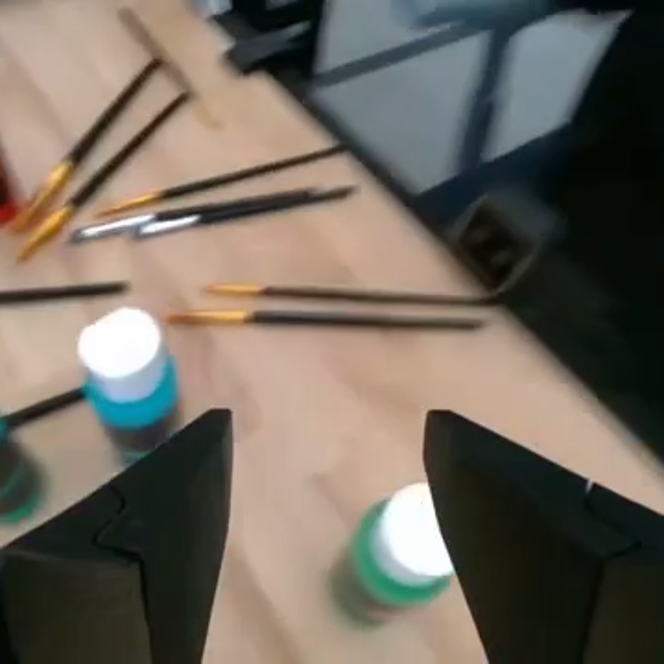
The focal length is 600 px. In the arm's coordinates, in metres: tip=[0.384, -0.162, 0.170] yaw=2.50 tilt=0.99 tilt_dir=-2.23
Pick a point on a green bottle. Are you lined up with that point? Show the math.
Green bottle: pixel (393, 552)
Where the gripper would land if it went straight down: (293, 630)
Gap right in the image ≈ 0.024 m
Gap up in the image ≈ 0.003 m
Image right, in the arm's axes = (cos(yaw), sin(yaw)) = (cos(2.50), sin(2.50)) = (-0.801, 0.598)
Image up, in the arm's axes = (-sin(yaw), cos(yaw)) = (-0.598, -0.801)
Move = gap right × image right + gap up × image up = 0.024 × (-0.801, 0.598) + 0.003 × (-0.598, -0.801) = (-0.021, 0.012) m
New position = tip + move = (0.384, -0.162) + (-0.021, 0.012) = (0.363, -0.150) m
Distance to move = √((-0.021)² + 0.012²) = 0.024 m
Lined up (within 0.02 m)? 0.024 ≥ 0.02, so no
